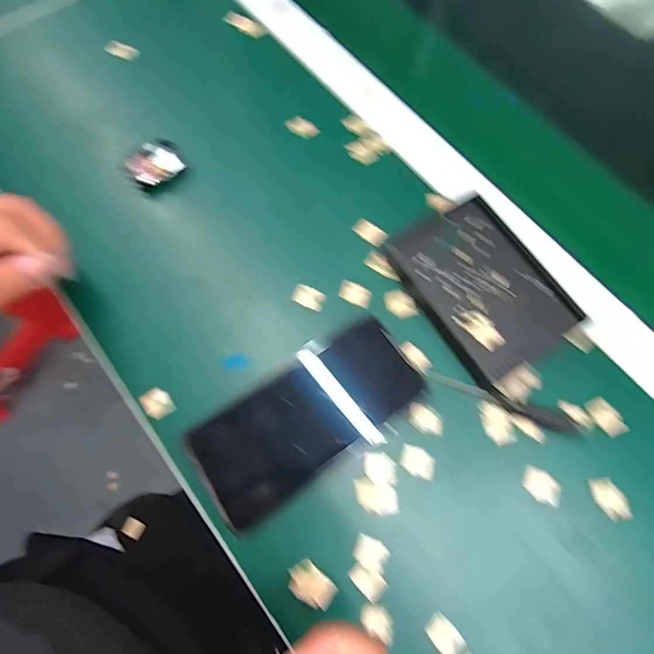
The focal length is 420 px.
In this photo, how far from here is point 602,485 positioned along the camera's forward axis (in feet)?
0.950

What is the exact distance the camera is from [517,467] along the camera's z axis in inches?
11.67

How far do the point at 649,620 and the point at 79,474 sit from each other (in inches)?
45.56

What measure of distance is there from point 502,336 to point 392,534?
0.159m

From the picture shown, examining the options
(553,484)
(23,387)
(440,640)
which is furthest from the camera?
(23,387)

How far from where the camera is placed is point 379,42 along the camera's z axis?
86.3 cm

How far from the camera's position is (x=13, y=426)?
3.233ft

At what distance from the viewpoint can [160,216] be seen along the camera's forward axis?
0.382 m

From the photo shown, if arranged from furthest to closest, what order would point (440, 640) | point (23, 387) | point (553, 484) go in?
point (23, 387) > point (553, 484) > point (440, 640)

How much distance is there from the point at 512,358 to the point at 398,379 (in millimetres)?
86

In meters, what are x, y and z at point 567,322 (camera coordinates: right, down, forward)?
(0.180, -0.003, 0.318)

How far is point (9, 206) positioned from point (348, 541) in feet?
1.008

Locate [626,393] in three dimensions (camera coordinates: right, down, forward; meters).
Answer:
(0.219, 0.049, 0.310)

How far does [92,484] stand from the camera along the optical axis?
107.2 centimetres

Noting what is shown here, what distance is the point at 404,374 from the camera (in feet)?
0.991

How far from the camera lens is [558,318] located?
12.54 inches

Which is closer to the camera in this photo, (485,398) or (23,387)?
(485,398)

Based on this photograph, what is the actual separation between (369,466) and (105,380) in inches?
37.48

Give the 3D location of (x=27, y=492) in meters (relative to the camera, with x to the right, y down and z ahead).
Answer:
(-0.713, 0.394, 1.011)

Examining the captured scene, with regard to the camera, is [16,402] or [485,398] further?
[16,402]

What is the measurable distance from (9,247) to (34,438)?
0.953m

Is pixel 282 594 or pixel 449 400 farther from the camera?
pixel 449 400

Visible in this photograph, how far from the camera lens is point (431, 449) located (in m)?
0.298
